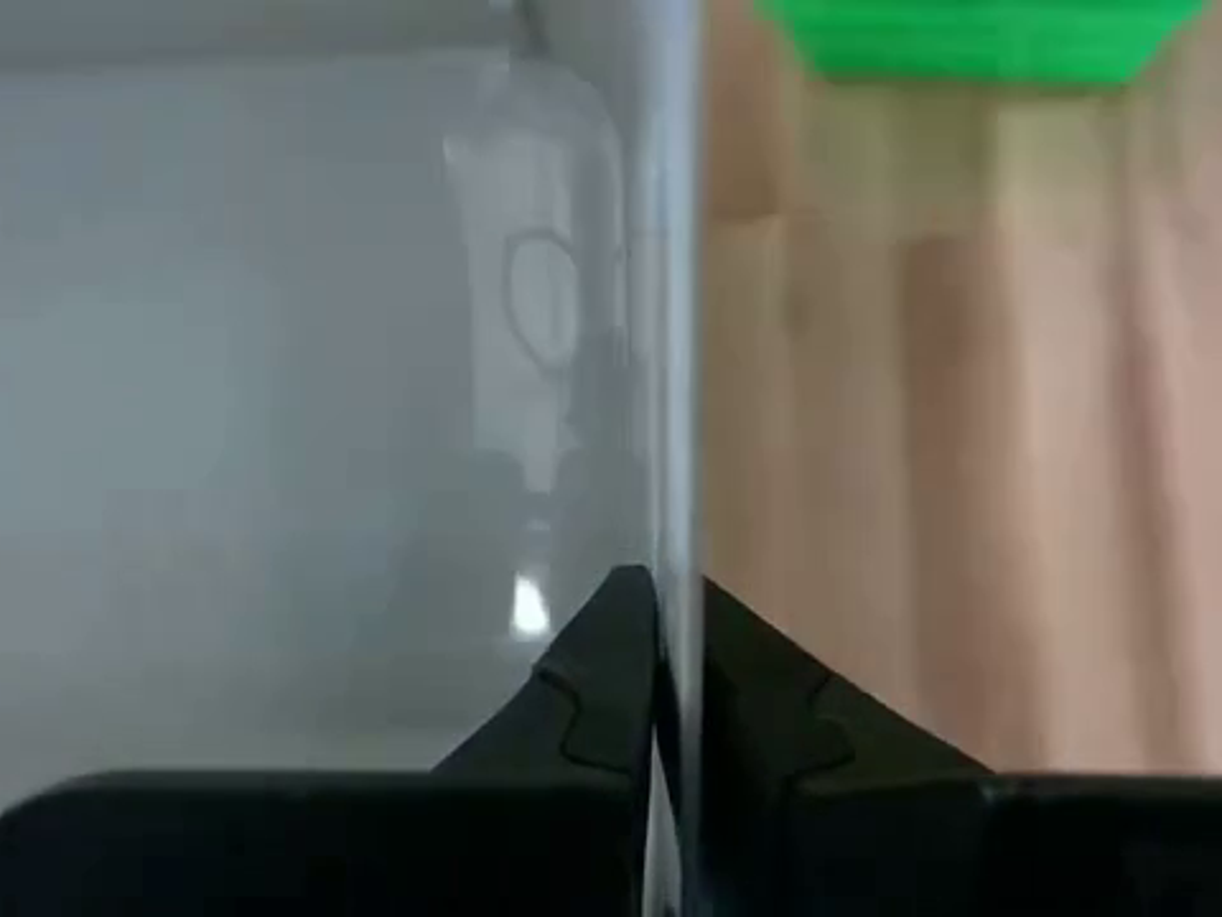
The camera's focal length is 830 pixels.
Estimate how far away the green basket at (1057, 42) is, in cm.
29.9
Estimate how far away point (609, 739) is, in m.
0.06
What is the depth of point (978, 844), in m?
0.04
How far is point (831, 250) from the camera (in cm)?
34.5
